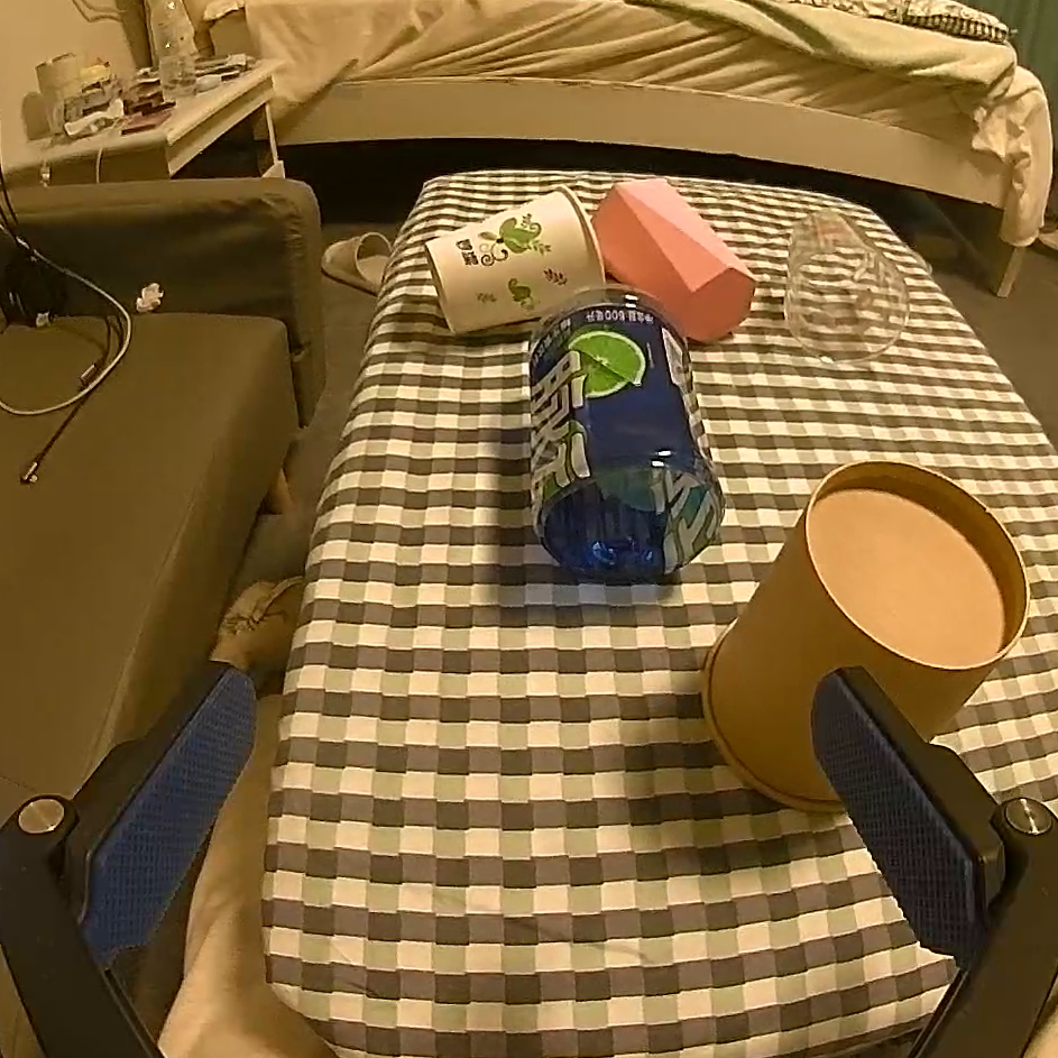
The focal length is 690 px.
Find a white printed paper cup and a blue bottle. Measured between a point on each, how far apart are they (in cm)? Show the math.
White printed paper cup: at (511, 266), depth ≈ 33.6 cm
Blue bottle: at (628, 499), depth ≈ 23.2 cm
Difference across the image ≈ 12.1 cm
Depth difference = 33.6 − 23.2 = 10.4 cm
Total distance = √(difference across the image² + depth difference²) = √(12.1² + 10.4²) = 16.0 cm
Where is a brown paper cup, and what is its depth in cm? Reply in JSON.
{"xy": [897, 580], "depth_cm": 17.2}
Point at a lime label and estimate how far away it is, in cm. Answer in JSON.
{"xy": [610, 358], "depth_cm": 25.8}
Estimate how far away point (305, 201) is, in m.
0.731
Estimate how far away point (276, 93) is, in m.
1.232
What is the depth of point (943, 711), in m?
0.154
